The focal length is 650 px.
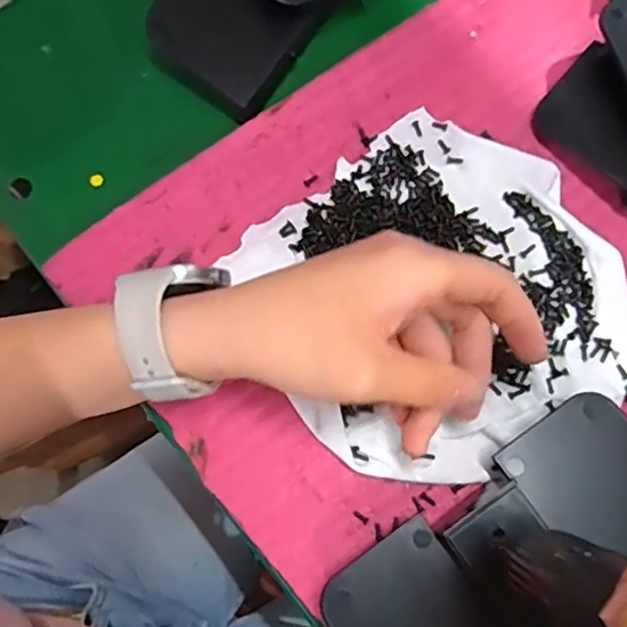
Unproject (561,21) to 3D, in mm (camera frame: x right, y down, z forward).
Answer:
(136, -159, 365)

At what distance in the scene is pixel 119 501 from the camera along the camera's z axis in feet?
1.765

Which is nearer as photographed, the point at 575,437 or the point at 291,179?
the point at 575,437

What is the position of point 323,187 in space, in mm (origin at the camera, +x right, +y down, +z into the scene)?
(5, -64, 340)

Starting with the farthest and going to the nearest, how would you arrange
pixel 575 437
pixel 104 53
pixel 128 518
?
pixel 128 518
pixel 104 53
pixel 575 437

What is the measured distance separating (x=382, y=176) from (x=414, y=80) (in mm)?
59

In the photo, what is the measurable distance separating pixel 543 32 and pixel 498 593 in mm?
293

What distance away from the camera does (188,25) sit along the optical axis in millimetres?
353

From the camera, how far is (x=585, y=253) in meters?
0.322

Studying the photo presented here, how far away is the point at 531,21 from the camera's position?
0.366 meters

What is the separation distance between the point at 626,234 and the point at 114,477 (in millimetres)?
450

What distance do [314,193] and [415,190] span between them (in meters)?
0.052

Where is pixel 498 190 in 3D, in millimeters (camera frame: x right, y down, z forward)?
(94, -62, 333)

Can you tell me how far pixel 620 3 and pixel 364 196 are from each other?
0.155 m

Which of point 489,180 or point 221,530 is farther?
point 221,530

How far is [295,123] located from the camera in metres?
0.353

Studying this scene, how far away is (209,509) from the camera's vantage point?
54.4 centimetres

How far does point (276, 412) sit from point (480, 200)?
5.84 inches

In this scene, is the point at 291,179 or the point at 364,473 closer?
the point at 364,473

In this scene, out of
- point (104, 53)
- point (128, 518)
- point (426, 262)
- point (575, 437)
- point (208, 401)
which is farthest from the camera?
point (128, 518)

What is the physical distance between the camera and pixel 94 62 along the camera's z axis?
0.377 meters

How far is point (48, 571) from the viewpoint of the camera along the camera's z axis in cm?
48.2

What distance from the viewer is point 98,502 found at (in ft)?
1.772
